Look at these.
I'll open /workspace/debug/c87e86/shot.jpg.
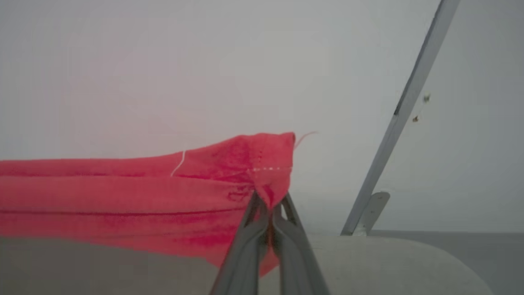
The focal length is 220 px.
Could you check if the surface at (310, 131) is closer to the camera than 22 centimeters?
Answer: no
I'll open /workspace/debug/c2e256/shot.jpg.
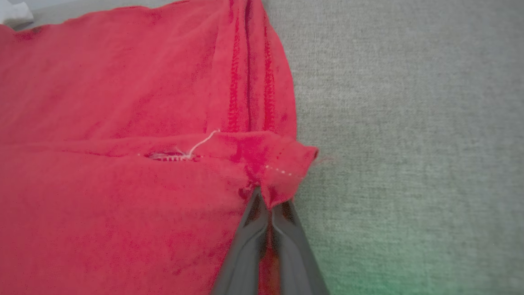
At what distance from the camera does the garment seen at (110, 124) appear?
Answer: 12.5 centimeters
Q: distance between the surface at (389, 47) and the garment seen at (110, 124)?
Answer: 16.7 centimeters
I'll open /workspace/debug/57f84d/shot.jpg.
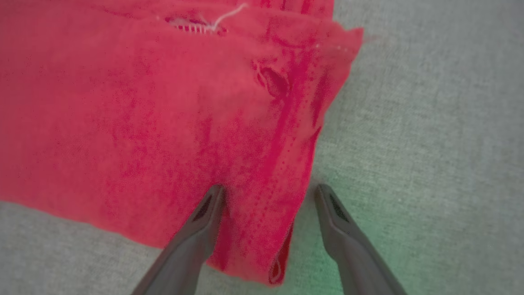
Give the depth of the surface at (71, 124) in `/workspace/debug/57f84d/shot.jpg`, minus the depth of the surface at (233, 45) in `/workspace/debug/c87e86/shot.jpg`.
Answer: -16.9 centimeters
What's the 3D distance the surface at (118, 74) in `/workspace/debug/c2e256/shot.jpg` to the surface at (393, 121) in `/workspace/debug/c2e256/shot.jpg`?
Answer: 16.5 centimeters
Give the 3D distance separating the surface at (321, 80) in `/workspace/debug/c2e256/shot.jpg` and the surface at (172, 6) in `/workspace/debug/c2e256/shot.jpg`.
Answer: 12.5 centimeters
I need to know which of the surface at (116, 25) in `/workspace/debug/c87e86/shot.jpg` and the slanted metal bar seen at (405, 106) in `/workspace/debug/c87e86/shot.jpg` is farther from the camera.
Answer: the slanted metal bar seen at (405, 106) in `/workspace/debug/c87e86/shot.jpg`
